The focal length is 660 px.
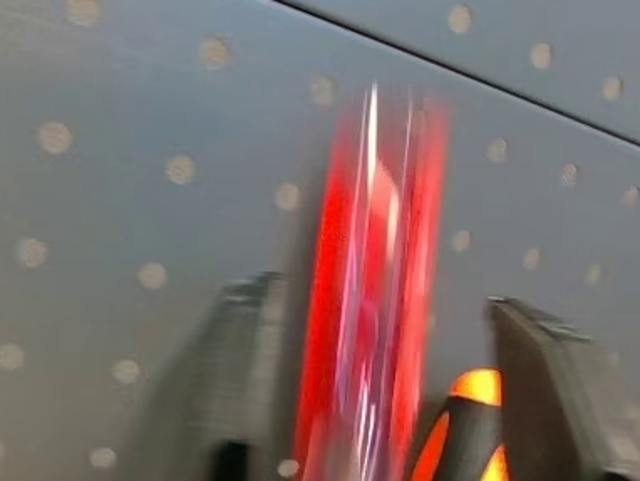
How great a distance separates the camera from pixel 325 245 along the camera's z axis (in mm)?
154

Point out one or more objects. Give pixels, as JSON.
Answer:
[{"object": "red screwdriver", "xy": [374, 312]}]

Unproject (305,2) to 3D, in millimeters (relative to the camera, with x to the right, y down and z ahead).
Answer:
(-3, -48, 136)

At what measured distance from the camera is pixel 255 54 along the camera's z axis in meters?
0.136

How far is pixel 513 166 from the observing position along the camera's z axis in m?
0.165

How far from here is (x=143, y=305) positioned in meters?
0.147

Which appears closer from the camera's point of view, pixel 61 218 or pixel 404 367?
pixel 61 218

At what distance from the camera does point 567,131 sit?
0.167m

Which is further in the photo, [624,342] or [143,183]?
[624,342]

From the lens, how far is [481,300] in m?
0.176

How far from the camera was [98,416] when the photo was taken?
0.499 ft

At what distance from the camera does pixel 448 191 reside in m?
0.161

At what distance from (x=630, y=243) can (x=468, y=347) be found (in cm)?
5.7

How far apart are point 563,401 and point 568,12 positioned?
10.9 centimetres

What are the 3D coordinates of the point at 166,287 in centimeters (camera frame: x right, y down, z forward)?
(-3.4, 1.1, 14.7)

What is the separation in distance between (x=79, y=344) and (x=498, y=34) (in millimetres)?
118

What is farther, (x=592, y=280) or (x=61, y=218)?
(x=592, y=280)
